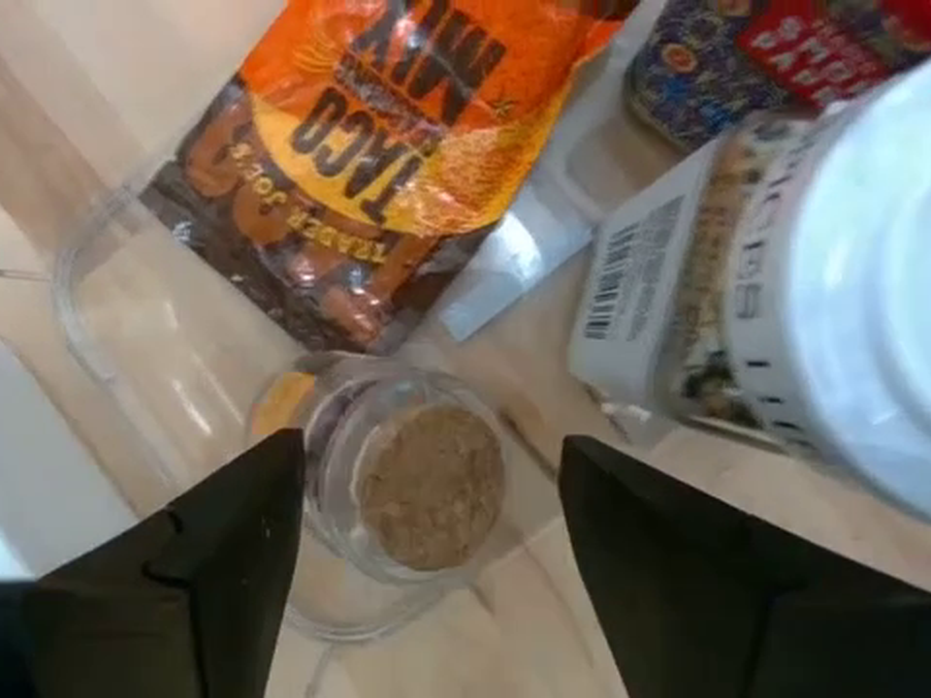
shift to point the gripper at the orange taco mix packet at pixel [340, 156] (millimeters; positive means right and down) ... (-20, -46)
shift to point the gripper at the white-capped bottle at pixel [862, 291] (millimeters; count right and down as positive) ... (31, -42)
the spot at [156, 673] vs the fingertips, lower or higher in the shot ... lower
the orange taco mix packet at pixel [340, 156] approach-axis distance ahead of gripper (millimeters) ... 72
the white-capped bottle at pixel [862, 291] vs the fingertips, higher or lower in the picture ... higher
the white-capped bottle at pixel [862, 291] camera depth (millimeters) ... 53
